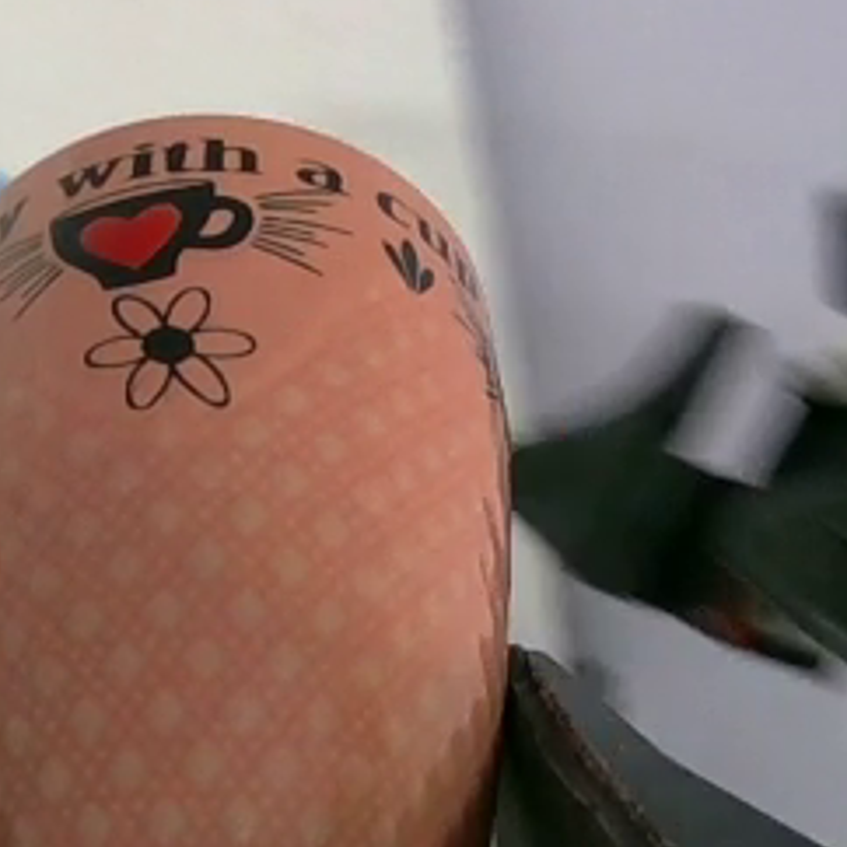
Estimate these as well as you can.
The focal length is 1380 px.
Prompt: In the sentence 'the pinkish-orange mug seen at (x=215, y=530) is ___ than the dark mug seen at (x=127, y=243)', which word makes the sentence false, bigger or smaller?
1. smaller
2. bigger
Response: 1.

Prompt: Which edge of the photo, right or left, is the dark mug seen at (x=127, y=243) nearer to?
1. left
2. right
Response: 1.

